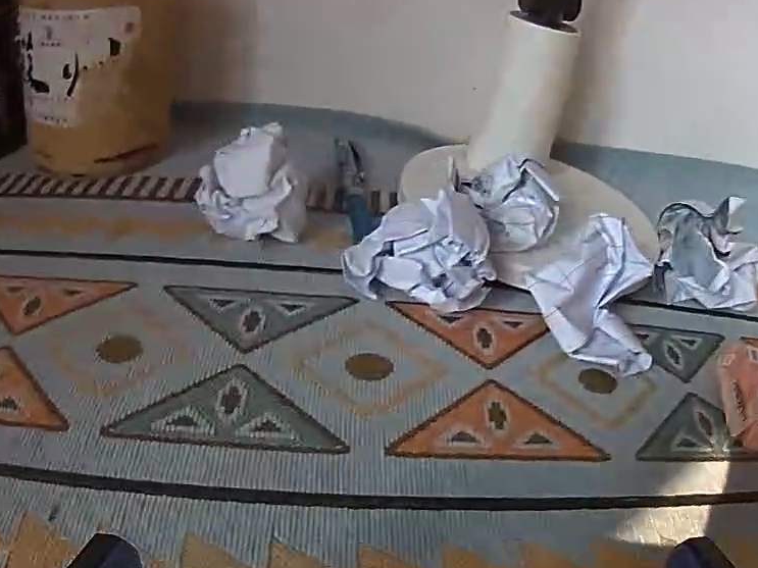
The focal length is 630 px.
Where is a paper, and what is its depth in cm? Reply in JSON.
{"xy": [430, 247], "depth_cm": 26.2}
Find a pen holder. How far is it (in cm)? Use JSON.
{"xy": [95, 44], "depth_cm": 27.5}
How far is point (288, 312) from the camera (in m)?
0.265
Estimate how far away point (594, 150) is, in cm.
43.3
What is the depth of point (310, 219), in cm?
32.6
